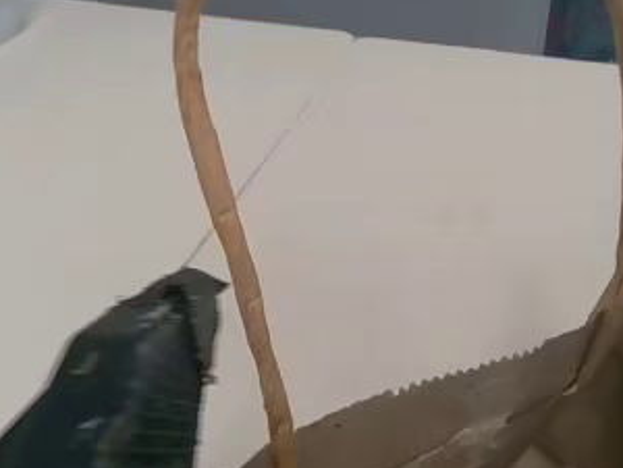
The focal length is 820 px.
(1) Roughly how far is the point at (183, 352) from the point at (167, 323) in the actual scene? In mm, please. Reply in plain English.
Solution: Straight-line distance, the point at (183, 352) to the point at (167, 323): 4 millimetres.
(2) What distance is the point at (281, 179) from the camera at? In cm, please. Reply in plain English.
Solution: Measured from the camera, the point at (281, 179) is 46.6 centimetres away.
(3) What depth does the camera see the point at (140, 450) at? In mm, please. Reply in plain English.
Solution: The distance from the camera to the point at (140, 450) is 75 millimetres.
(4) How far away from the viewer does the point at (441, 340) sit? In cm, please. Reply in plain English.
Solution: From the lens, the point at (441, 340) is about 35.3 centimetres away.
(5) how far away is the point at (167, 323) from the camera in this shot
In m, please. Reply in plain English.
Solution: Measured from the camera, the point at (167, 323) is 0.090 metres away.
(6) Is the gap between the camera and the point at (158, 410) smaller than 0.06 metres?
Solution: no
